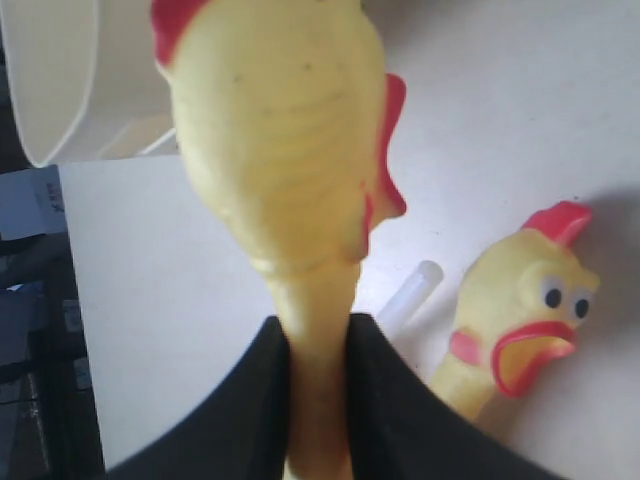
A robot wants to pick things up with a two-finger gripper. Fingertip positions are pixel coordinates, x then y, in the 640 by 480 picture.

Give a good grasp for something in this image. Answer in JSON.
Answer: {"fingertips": [[467, 245], [596, 378]]}

